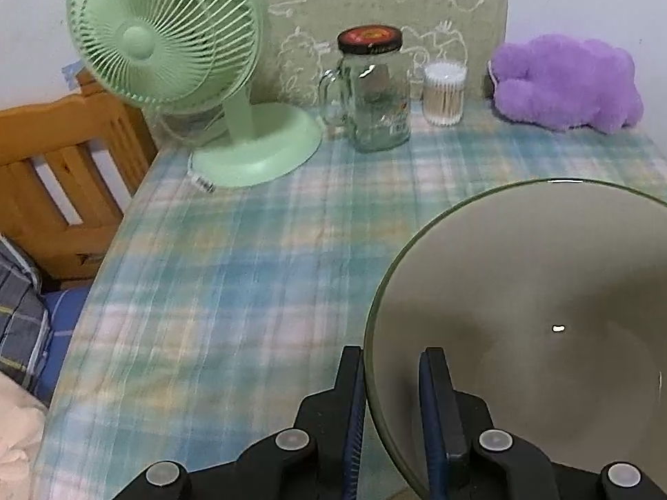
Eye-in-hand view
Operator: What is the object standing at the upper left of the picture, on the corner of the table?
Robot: It is a pale green electric fan.
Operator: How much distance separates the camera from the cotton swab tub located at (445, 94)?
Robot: About 506 millimetres
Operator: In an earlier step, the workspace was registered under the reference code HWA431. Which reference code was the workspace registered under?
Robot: HWA431
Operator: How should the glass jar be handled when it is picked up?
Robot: Gently, with a secure grip.
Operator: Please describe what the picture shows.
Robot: The picture shows a table with a plaid cloth holding a green fan, a lidded glass jar, a small container of cotton swabs, a purple plush toy and a large grey-green bowl, with a gripper in the foreground.
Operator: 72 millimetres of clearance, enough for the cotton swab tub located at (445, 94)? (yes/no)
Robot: Yes
